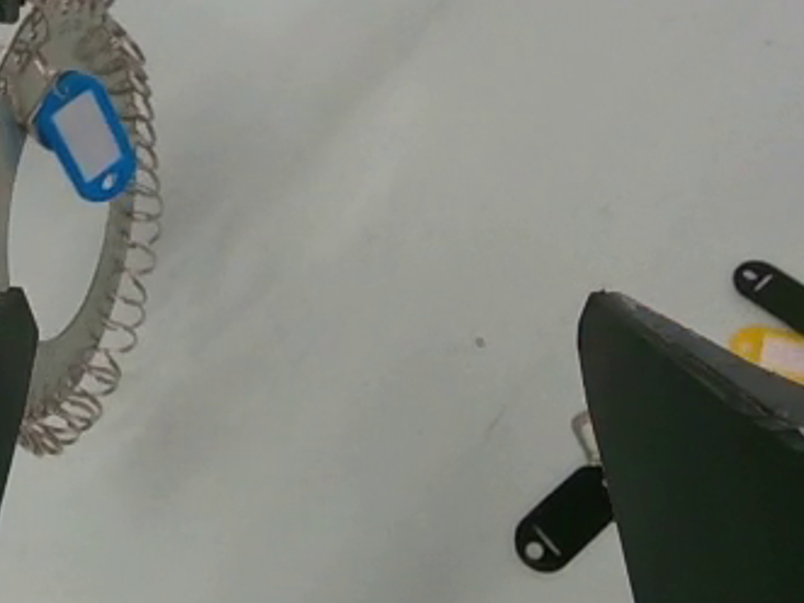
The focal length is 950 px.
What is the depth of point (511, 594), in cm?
34.6
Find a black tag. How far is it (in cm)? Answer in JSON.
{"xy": [763, 285], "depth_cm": 39.3}
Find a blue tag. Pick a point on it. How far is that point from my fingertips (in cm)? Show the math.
Where the fingertips would meet: pixel (304, 315), depth ~ 14.9 cm
Blue tag: pixel (83, 127), depth ~ 27.5 cm
Forward = object depth - fingertip depth = 27.5 - 14.9 = 12.6 cm
Right of the fingertips ~ -6.5 cm
Down from the fingertips ~ -4.0 cm
Distance = sqrt(forward**2 + right**2 + down**2) = sqrt(12.6**2 + (-6.5)**2 + (-4.0)**2) = 14.7 cm
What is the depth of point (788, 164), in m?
0.427
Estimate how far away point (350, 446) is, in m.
0.383
